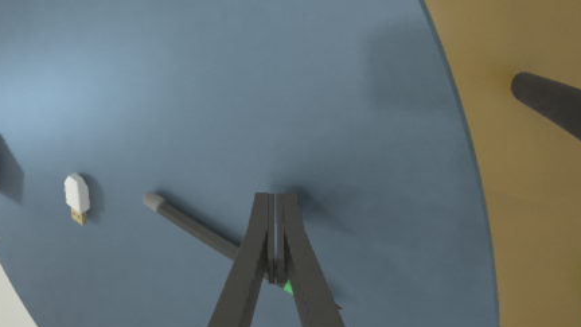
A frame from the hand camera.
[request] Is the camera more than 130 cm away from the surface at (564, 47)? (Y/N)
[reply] N
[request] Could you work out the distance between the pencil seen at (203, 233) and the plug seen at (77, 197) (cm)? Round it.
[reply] Looks like 9 cm.
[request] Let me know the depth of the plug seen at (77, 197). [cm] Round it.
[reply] Maybe 18 cm.
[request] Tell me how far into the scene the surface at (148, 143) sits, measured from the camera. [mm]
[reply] 149 mm or so.
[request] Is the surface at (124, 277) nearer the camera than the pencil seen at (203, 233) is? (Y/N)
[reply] N
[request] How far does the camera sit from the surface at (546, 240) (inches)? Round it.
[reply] The surface at (546, 240) sits about 36 in away.
